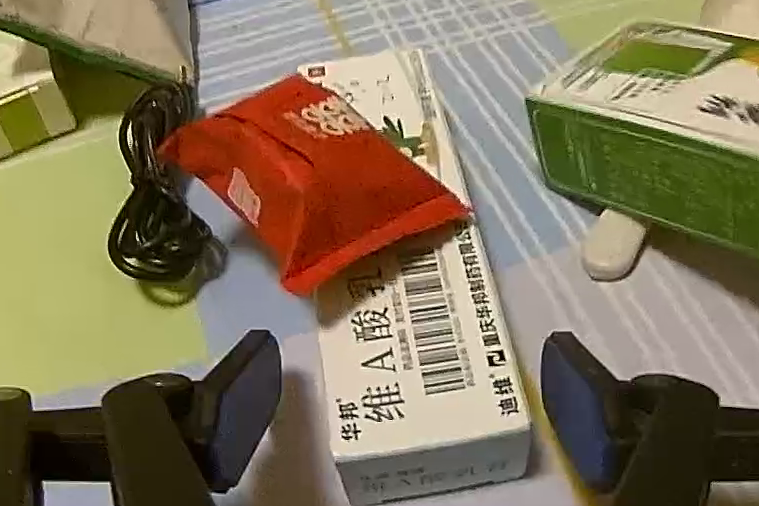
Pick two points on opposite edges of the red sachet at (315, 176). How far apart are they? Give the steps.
Physical span ≈ 3.6 cm
Endpoints: (254, 235), (371, 125)
Span in the image = √((371 - 254)² + (235 - 125)²) = 161 px
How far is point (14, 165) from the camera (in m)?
0.232
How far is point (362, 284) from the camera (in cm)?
15.4
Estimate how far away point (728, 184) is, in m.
0.156
